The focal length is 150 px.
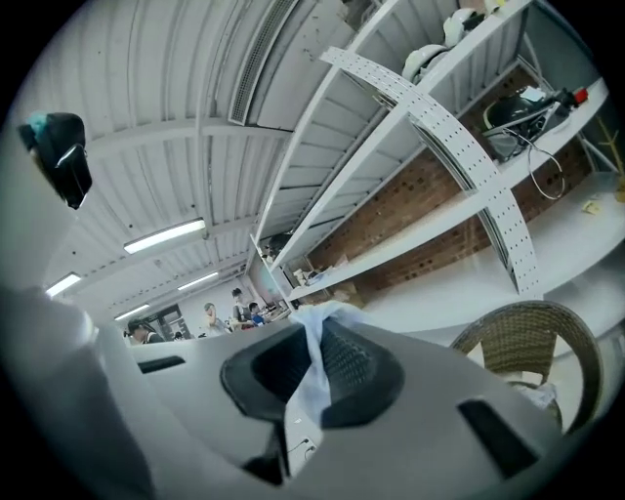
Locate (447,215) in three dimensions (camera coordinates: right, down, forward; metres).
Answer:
(0.460, -0.112, 0.408)

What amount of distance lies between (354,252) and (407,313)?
90.3cm

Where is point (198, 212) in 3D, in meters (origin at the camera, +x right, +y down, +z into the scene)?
(-1.962, -0.587, 2.047)

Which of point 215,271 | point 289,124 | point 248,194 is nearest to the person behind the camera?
point 289,124

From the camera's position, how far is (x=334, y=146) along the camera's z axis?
3.480ft

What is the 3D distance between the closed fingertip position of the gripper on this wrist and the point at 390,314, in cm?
102.8

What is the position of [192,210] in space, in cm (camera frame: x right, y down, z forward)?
(-198.7, -59.7, 193.2)

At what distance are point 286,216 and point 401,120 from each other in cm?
149.9

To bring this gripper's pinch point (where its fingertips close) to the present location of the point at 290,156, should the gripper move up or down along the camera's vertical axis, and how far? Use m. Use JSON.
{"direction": "up", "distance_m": 0.652}

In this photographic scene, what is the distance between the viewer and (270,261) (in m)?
1.676

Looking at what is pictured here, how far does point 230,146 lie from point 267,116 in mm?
703

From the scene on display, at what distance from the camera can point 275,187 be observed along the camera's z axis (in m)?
1.109

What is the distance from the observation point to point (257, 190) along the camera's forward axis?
254.0 centimetres

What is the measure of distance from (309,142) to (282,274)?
5.213 ft

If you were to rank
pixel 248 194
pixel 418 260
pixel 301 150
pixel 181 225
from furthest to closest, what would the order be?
pixel 248 194
pixel 181 225
pixel 418 260
pixel 301 150

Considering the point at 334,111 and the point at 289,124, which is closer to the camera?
the point at 334,111

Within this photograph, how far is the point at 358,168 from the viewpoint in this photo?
1.988ft

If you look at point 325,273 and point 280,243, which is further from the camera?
point 280,243

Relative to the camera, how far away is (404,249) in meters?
0.568

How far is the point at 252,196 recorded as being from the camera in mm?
2607

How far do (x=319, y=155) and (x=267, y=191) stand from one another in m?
1.958

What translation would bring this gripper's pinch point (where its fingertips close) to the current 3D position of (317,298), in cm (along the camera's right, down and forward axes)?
(3.7, 81.4, 231.9)

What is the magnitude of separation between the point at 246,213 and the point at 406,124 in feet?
10.284

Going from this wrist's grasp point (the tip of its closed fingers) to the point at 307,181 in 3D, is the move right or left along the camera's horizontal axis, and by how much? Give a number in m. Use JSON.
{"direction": "left", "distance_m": 0.078}

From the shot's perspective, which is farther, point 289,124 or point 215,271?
point 215,271

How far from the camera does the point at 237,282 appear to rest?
5.406m

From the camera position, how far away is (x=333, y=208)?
1086 mm
